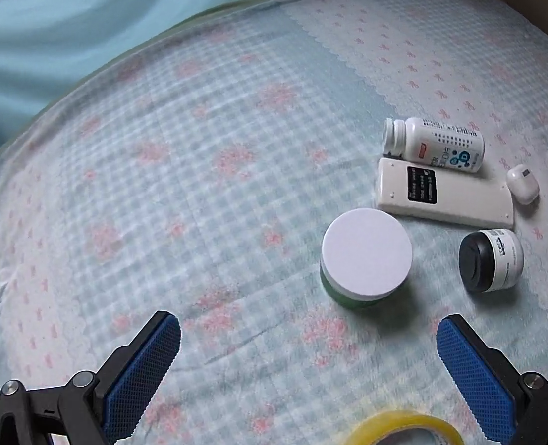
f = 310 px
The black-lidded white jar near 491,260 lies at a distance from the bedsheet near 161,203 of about 320 millimetres.
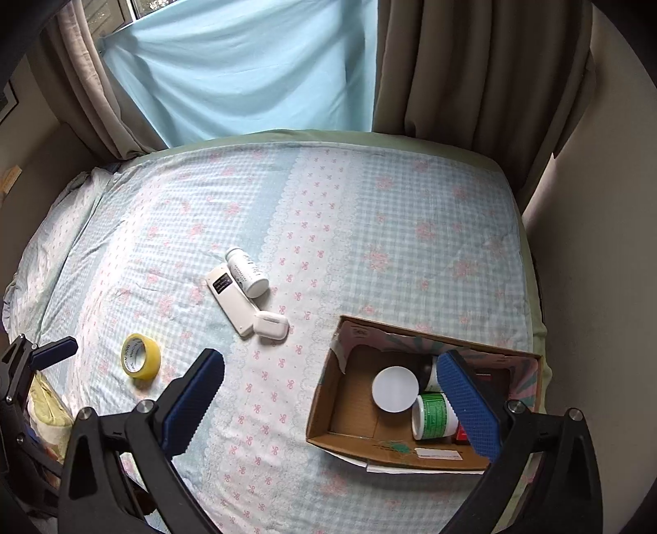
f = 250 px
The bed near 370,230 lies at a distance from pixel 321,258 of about 113 millimetres.
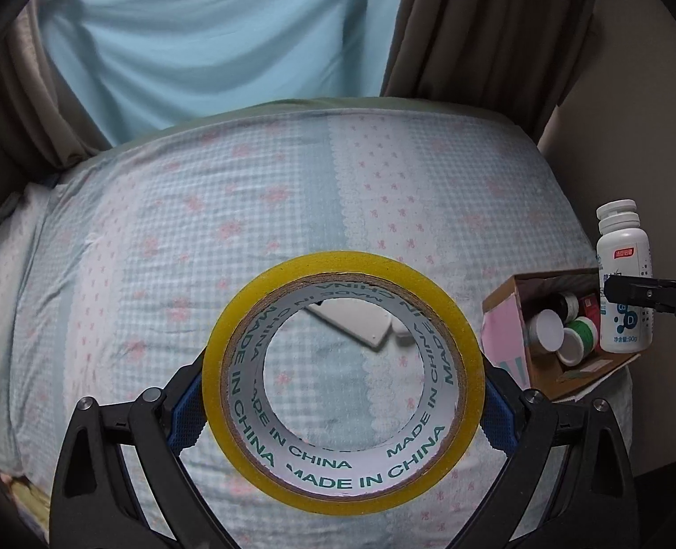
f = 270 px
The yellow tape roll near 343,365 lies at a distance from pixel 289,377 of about 76 millimetres.
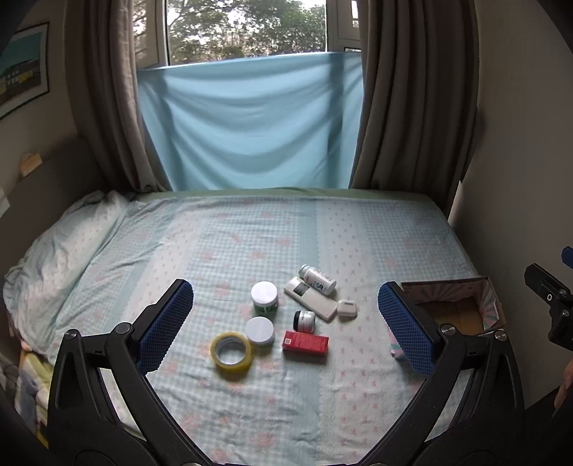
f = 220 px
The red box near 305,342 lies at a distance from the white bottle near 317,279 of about 185 millimetres.
